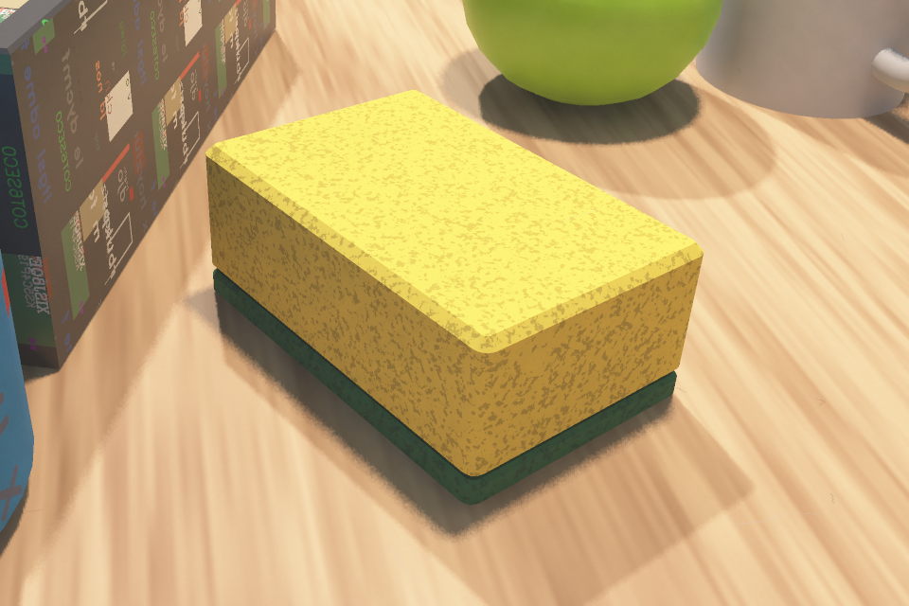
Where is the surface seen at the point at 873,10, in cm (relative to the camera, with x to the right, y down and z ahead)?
(12.9, -9.0, 35.0)

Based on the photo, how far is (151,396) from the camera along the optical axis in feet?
0.75

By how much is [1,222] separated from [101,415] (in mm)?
41

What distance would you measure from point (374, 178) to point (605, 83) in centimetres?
12.6

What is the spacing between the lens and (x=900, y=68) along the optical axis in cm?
35.2

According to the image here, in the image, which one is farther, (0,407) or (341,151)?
(341,151)

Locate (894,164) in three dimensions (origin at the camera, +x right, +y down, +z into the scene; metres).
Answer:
(0.133, -0.042, 0.344)

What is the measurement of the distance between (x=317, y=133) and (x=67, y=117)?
53 millimetres

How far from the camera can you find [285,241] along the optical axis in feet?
0.74

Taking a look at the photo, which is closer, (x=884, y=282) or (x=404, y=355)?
(x=404, y=355)

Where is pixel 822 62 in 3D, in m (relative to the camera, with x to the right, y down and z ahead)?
(0.116, -0.076, 0.359)

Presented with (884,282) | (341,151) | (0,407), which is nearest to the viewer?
(0,407)

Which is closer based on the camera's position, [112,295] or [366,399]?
[366,399]

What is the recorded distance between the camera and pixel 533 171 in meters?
0.24

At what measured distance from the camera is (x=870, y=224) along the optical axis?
0.31 m

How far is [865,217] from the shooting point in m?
0.31

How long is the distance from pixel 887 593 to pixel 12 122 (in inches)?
6.88

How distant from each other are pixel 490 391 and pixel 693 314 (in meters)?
0.09

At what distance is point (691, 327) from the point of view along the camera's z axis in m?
0.26

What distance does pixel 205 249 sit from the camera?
0.909 ft

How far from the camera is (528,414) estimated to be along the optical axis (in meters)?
0.20

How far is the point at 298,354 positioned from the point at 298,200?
3.4 cm

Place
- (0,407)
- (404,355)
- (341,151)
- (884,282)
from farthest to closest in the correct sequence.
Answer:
(884,282), (341,151), (404,355), (0,407)
